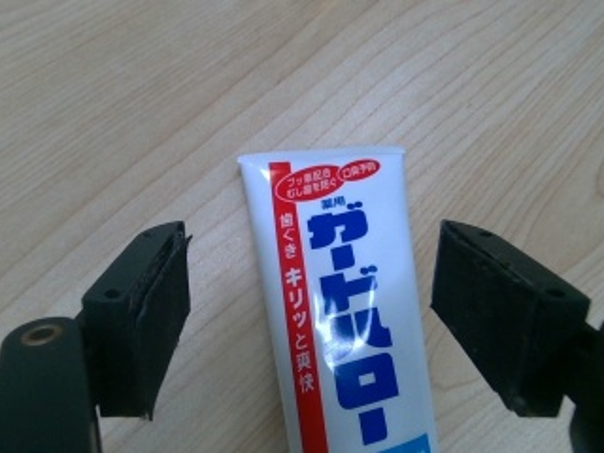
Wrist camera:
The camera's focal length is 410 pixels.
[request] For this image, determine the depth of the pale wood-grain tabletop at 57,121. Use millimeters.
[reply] 152 millimeters
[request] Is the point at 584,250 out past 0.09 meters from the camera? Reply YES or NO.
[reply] YES
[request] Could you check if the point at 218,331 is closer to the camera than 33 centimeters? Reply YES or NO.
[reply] YES
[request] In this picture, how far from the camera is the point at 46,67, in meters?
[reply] 0.157 meters
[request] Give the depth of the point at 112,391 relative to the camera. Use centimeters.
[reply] 6.9 centimeters
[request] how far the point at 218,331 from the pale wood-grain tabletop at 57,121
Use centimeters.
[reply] 10.3 centimeters
